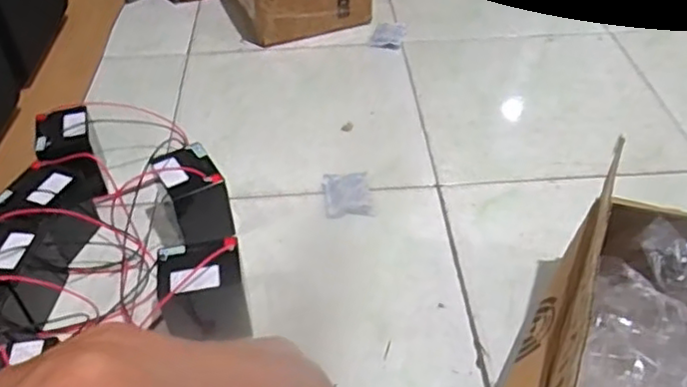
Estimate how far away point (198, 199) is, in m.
0.783
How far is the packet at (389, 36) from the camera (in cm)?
120.7
